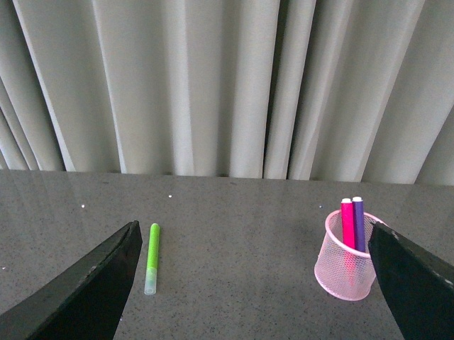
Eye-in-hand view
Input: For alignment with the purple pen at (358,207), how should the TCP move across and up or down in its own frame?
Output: Shift 16.7cm right and 15.8cm down.
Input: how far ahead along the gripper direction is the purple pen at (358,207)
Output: 22.7cm more.
